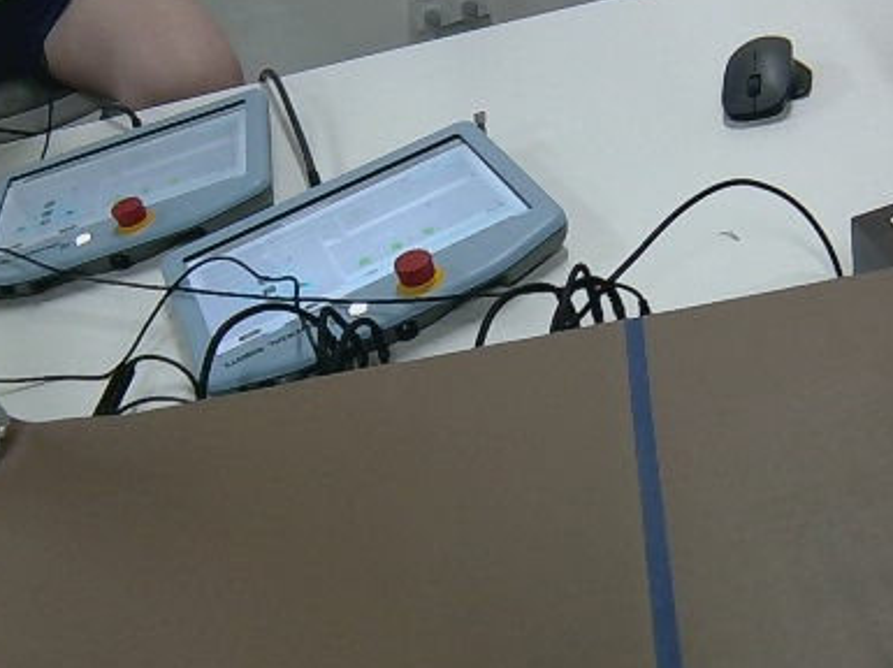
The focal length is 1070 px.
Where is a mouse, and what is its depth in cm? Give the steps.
Position in the image: (766, 77)
Opposite edges: (724, 78), (810, 78)
Size in the image = 810 − 724 = 86 px
Physical size ≈ 7.4 cm
Distance from the camera = focal length × physical size ÷ size in the image = 1070 × 7.4 ÷ 86 = 92.1 cm
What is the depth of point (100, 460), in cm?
60.2
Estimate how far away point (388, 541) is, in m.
0.505
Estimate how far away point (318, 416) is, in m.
0.585
